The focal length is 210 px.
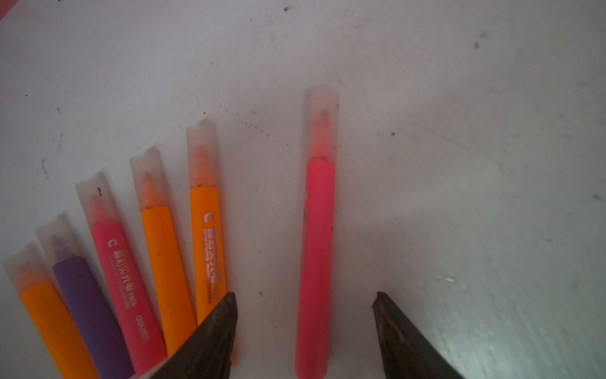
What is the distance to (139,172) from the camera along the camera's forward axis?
0.483 ft

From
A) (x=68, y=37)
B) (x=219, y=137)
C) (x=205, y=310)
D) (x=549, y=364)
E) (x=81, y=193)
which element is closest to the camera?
(x=549, y=364)

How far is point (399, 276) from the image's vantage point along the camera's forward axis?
100mm

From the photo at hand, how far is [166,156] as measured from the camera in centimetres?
14.8

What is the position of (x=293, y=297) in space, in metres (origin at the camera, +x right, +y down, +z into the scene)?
(-0.006, 0.056, 0.113)

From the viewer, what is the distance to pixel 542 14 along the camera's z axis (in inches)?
3.70

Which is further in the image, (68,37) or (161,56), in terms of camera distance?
(68,37)

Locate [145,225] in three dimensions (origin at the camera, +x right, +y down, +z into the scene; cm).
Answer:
(-9.9, 2.2, 13.1)

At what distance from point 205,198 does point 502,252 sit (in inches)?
5.77

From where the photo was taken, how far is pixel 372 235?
10.5 cm

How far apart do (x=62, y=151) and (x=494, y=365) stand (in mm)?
315

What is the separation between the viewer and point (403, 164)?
0.104 meters

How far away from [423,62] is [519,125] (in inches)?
1.95

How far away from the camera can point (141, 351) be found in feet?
0.404

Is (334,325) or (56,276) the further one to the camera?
(56,276)

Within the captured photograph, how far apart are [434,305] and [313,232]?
6.1 centimetres

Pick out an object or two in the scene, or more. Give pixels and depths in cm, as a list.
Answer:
- pale translucent tube cap [322,121]: 11.7 cm
- purple pen [88,302]: 14.5 cm
- slim neon pink marker pen [316,262]: 10.3 cm
- neon orange pen [208,249]: 11.9 cm
- white desk [459,131]: 9.8 cm

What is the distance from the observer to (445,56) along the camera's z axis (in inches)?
4.07
